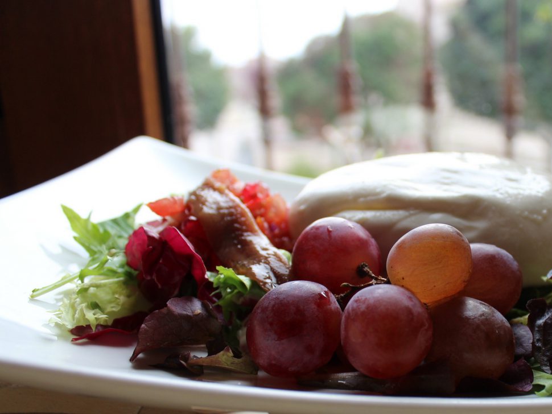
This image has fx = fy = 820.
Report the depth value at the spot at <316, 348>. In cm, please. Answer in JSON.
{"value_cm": 19}
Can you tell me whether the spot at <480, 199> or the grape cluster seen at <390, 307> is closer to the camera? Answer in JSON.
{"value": "grape cluster seen at <390, 307>"}
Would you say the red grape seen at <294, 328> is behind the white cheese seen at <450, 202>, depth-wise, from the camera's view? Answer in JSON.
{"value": false}
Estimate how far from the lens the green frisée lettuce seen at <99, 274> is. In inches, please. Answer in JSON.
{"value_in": 9}
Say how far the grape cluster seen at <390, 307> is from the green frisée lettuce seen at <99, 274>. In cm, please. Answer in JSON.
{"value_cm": 10}
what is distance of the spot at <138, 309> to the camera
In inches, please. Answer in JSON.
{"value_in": 9}
